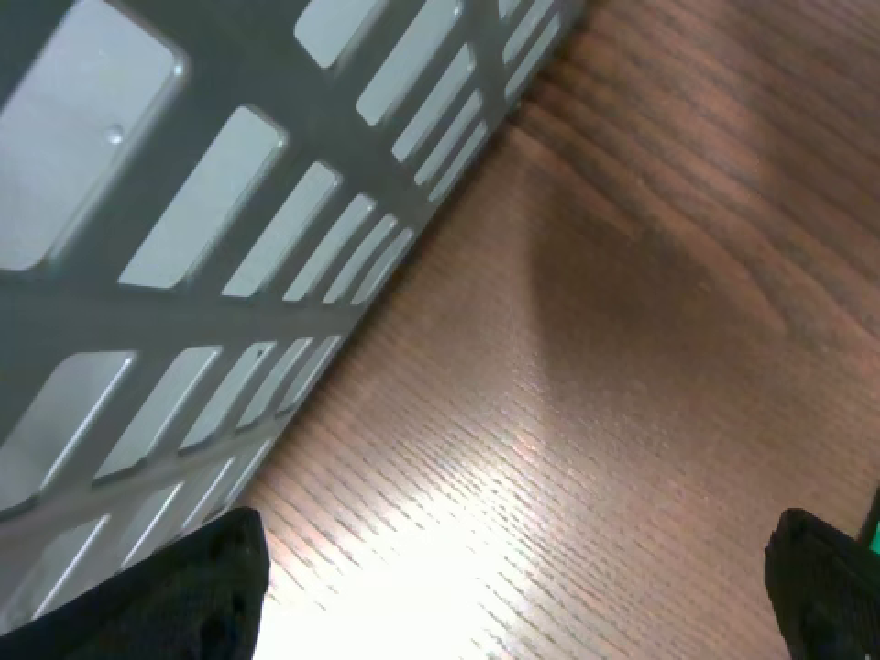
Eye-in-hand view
To line the hand up with the grey basket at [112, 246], how far left or right, and how far up or down in mm? No need to be exact. -> left: 56 mm and up: 46 mm
How deep is the grey basket relative to the fingertips, in the gripper's pointing direction in mm? No need to be exact. -> 9 mm
